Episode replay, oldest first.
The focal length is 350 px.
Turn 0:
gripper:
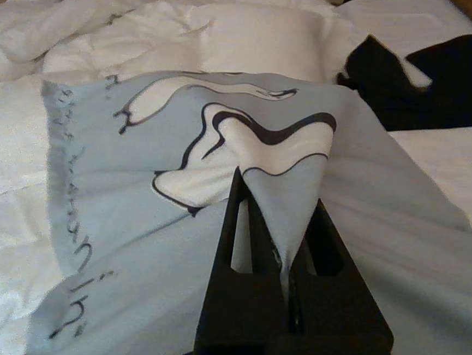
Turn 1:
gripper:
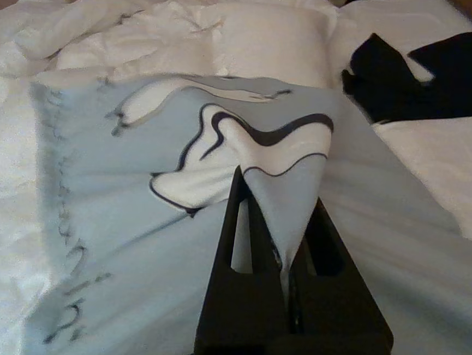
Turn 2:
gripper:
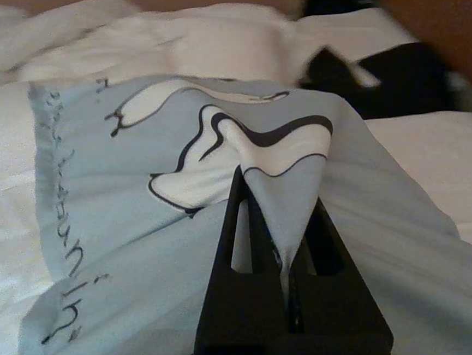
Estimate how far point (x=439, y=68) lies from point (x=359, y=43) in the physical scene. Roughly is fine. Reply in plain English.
From point (x=359, y=43) to point (x=439, y=68) it is 33 cm.
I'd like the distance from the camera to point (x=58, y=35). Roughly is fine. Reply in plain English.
Relative to the camera, point (x=58, y=35) sits at a depth of 138 cm.
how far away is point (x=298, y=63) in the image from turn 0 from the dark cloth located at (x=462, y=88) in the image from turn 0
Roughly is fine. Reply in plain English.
The distance from the dark cloth located at (x=462, y=88) in the image from turn 0 to point (x=298, y=63) in the image from turn 0 is 43 cm.
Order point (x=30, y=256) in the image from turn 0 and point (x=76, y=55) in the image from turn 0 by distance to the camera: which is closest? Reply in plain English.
For point (x=30, y=256) in the image from turn 0 versus point (x=76, y=55) in the image from turn 0, closer to the camera is point (x=30, y=256) in the image from turn 0.
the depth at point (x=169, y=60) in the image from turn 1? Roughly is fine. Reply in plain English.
Point (x=169, y=60) in the image from turn 1 has a depth from the camera of 104 cm.
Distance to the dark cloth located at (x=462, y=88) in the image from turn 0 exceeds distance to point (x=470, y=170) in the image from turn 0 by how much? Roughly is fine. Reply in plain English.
From the camera, the dark cloth located at (x=462, y=88) in the image from turn 0 is more distant than point (x=470, y=170) in the image from turn 0 by 22 cm.
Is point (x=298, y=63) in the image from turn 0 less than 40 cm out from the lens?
no
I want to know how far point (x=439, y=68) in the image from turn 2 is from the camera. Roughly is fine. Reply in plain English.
Point (x=439, y=68) in the image from turn 2 sits 111 cm from the camera.
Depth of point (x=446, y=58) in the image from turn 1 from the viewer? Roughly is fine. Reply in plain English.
The camera sees point (x=446, y=58) in the image from turn 1 at a depth of 103 cm.
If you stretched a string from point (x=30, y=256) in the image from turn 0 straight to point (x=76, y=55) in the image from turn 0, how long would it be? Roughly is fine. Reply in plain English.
The actual distance between point (x=30, y=256) in the image from turn 0 and point (x=76, y=55) in the image from turn 0 is close to 77 cm.
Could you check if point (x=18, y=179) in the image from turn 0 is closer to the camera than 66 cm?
no
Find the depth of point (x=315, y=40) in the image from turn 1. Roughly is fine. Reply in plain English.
Point (x=315, y=40) in the image from turn 1 is at a depth of 110 cm.
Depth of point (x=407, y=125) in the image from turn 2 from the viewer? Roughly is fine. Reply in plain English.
From where the picture was taken, point (x=407, y=125) in the image from turn 2 is about 91 cm away.
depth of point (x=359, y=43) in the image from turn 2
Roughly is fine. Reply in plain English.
The depth of point (x=359, y=43) in the image from turn 2 is 133 cm.
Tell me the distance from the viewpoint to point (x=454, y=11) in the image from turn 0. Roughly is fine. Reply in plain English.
The distance from the camera to point (x=454, y=11) in the image from turn 0 is 120 cm.
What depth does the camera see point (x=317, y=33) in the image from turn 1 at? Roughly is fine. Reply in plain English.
Seen from the camera, point (x=317, y=33) in the image from turn 1 lies at a depth of 114 cm.
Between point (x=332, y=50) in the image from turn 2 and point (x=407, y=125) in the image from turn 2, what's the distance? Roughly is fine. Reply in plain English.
Measured point to point, point (x=332, y=50) in the image from turn 2 and point (x=407, y=125) in the image from turn 2 are 50 cm apart.
